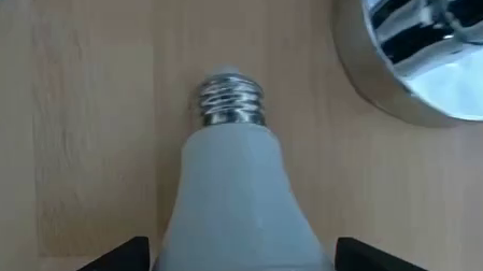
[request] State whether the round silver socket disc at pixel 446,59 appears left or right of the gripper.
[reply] Right
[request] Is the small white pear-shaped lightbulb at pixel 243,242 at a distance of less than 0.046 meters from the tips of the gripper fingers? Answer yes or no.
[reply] Yes
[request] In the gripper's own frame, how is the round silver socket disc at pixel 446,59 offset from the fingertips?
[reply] 0.074 meters right; 0.056 meters up; 0.035 meters forward
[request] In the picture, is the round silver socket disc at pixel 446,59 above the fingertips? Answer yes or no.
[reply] Yes
